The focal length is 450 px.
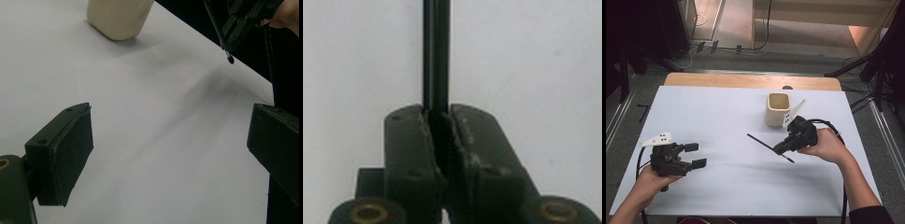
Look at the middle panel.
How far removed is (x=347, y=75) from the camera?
0.226 meters

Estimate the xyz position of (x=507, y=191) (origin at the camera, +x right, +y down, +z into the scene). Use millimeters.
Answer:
(9, 14, 80)

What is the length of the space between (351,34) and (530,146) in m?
0.108

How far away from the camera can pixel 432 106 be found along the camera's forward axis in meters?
0.111

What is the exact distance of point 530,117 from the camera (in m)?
0.199

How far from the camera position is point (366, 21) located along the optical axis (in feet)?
0.769

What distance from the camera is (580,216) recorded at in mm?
76

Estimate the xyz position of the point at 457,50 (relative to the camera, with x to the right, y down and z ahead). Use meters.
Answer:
(0.002, -0.028, 0.217)

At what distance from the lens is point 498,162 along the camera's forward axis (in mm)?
84

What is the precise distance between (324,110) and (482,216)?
16.1 centimetres

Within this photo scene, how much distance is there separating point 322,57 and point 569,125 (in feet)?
0.418

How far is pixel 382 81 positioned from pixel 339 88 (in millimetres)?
24

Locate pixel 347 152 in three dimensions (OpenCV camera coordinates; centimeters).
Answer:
(-5.1, 1.9, 21.2)

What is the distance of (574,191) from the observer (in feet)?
0.607

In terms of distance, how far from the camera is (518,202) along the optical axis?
8.0cm

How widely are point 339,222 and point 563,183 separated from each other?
0.132 m

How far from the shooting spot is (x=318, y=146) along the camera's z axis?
0.217 meters

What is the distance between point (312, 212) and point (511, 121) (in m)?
0.102
